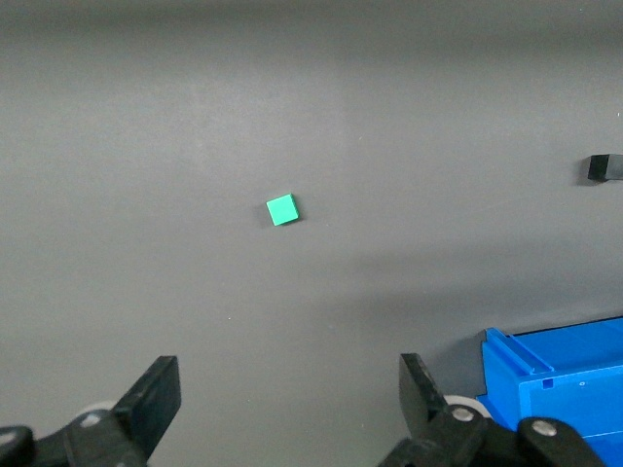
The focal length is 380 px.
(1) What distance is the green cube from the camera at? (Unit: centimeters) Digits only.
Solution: 53.2
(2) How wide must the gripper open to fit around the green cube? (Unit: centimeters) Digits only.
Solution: 3.6
